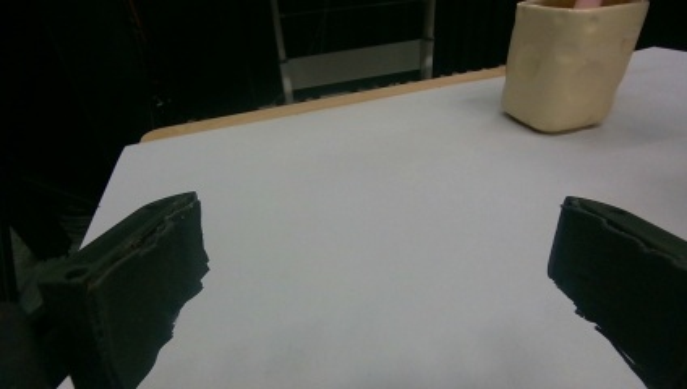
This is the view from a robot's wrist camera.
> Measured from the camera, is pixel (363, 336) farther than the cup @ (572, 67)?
No
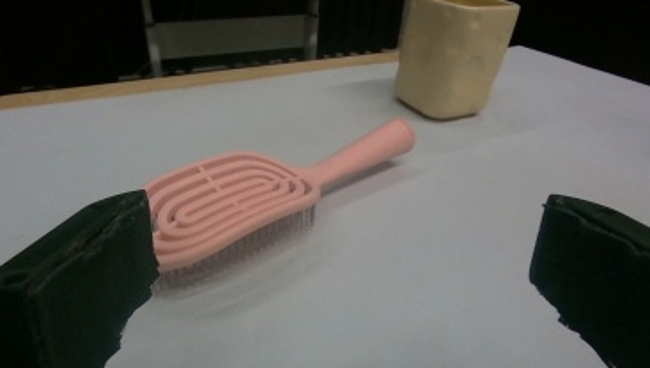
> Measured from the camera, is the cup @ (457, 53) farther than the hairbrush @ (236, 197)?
Yes
